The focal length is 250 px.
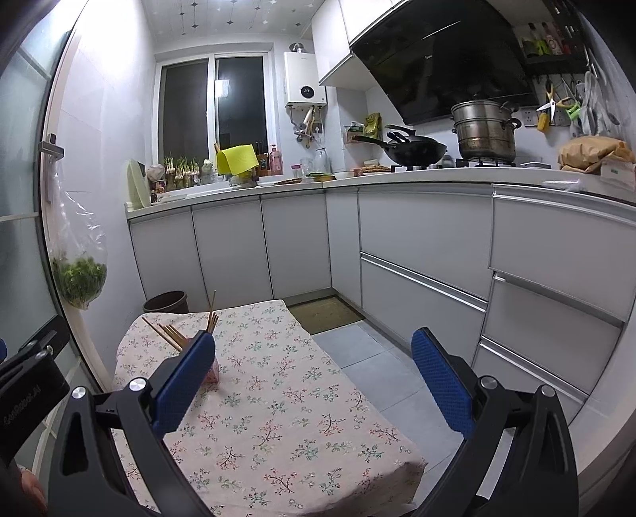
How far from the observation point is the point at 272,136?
6.106ft

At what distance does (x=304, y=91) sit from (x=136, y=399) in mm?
2090

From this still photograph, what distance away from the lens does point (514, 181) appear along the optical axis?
39.7 centimetres

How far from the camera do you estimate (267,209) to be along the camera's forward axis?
1.369 meters

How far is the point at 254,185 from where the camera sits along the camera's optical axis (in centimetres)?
165.0

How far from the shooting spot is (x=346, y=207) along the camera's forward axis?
1262mm

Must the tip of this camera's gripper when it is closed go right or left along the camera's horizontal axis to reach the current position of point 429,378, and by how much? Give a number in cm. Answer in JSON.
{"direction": "right", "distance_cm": 5.1}

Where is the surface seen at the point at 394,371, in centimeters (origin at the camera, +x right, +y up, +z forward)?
(34.1, -44.9, 92.5)

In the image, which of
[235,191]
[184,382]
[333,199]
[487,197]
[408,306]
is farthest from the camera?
[333,199]

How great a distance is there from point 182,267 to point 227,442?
3.714 feet

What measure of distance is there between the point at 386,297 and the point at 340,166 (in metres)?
1.133

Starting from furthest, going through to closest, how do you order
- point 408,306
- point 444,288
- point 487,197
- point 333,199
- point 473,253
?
1. point 333,199
2. point 408,306
3. point 444,288
4. point 473,253
5. point 487,197

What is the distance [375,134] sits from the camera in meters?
1.589

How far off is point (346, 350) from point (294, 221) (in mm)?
786

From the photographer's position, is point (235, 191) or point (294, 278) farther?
point (294, 278)

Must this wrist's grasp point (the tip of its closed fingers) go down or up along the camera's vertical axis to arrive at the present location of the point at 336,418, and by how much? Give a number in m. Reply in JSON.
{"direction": "down", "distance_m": 0.261}

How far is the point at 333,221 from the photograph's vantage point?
56.24 inches

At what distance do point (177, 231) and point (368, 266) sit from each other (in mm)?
1039

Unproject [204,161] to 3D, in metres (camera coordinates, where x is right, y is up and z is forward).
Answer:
(-0.888, 0.837, 1.724)

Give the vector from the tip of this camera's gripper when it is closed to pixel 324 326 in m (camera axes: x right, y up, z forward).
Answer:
(0.055, -0.306, 1.207)

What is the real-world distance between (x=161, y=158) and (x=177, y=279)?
111.2cm

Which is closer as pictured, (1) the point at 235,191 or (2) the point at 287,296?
(1) the point at 235,191

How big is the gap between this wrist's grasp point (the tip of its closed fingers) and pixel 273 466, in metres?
0.355

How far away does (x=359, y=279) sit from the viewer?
1.271m

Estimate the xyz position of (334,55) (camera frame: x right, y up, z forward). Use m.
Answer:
(0.143, 1.459, 1.240)

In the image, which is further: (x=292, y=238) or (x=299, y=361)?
(x=292, y=238)

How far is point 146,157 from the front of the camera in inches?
57.98
